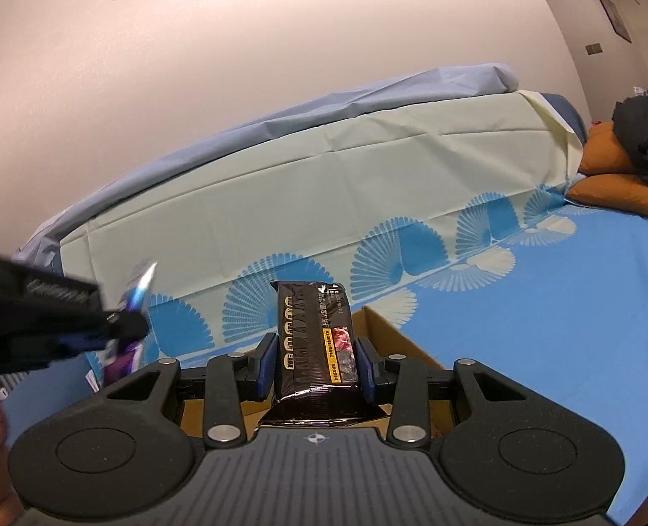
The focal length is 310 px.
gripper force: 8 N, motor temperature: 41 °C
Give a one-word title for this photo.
Gripping
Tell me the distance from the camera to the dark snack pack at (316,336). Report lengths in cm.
13.1 cm
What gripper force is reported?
The reported gripper force is 8 N.
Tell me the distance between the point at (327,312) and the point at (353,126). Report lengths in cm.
69.0 cm
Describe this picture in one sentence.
A black two-jawed gripper is around a shiny dark packet above an open cardboard box, with a blue and cream shell-patterned cloth behind it and another black gripper holding a shiny purple item at the left.
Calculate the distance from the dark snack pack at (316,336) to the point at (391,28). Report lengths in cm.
111.2 cm
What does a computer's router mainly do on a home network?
Directs data between devices and the internet
